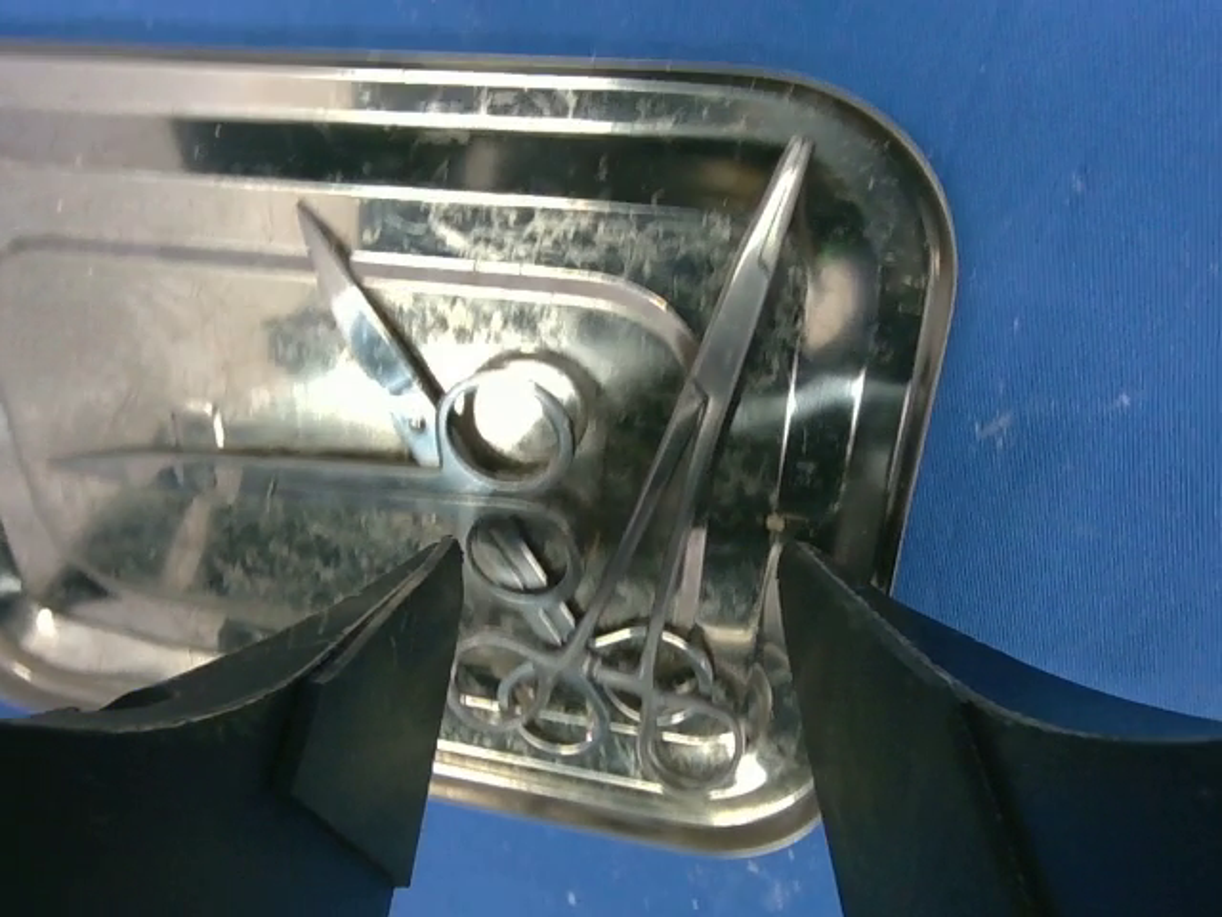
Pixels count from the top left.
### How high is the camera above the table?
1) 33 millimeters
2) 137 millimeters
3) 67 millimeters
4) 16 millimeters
2

